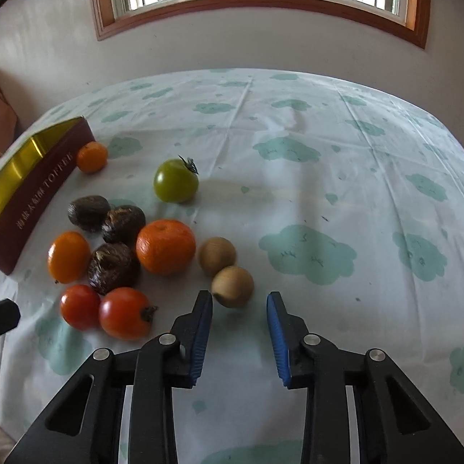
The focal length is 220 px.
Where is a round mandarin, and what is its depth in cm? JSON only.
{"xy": [166, 246], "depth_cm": 12.5}
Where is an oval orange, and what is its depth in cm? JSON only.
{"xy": [68, 256], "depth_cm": 12.6}
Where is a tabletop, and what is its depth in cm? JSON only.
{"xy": [363, 175], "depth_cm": 19.8}
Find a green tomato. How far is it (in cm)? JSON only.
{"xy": [175, 181], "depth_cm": 16.0}
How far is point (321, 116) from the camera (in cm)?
27.2
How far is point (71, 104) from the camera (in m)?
0.461
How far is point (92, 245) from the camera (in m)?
0.162
